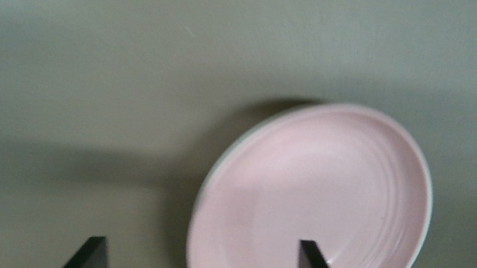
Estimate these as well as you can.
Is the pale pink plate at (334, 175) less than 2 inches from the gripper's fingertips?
No.
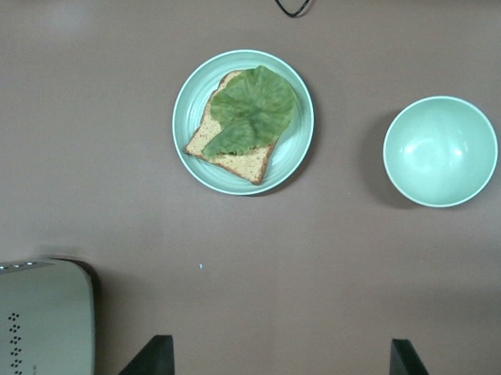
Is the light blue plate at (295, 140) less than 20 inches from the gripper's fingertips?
Yes.
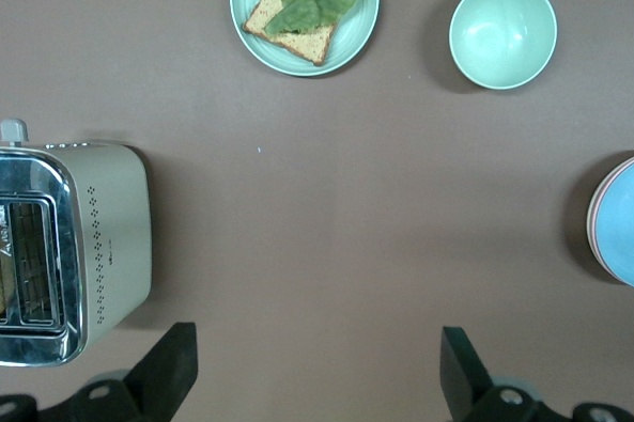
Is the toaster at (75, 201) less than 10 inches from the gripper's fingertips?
No.
